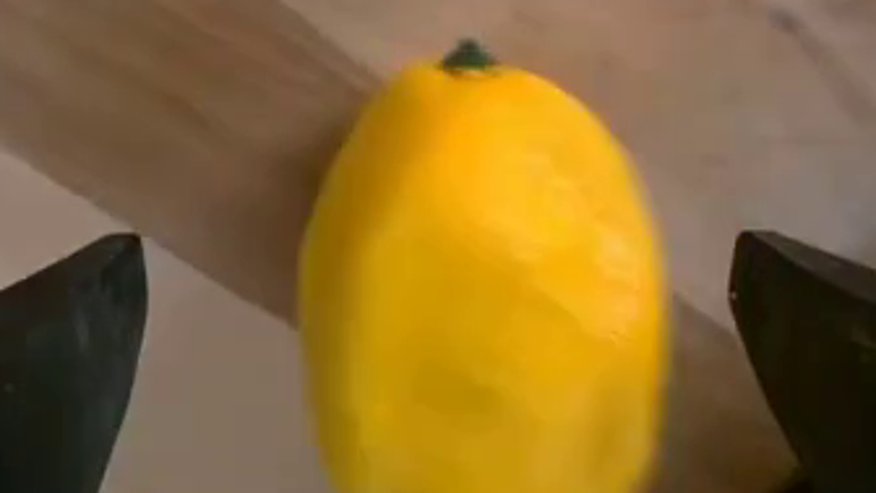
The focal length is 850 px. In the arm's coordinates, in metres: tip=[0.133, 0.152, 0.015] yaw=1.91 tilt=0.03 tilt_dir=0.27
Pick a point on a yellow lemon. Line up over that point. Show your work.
Yellow lemon: pixel (488, 316)
Where the gripper would land: (458, 267)
Error right in the image ≈ 0.003 m
Error up in the image ≈ 0.001 m
Image right, in the arm's axes = (cos(yaw), sin(yaw)) = (cos(1.91), sin(1.91)) = (-0.333, 0.943)
Image up, in the arm's axes = (-sin(yaw), cos(yaw)) = (-0.943, -0.333)
Move = error right × image right + error up × image up = 0.003 × (-0.333, 0.943) + 0.001 × (-0.943, -0.333) = (-0.002, 0.002) m
Target = tip + move = (0.133, 0.152) + (-0.002, 0.002) = (0.131, 0.154) m
Length of the move = √((-0.002)² + 0.002²) = 0.003 m
Lined up before the move (within 0.02 m)? 0.003 < 0.02, so yes
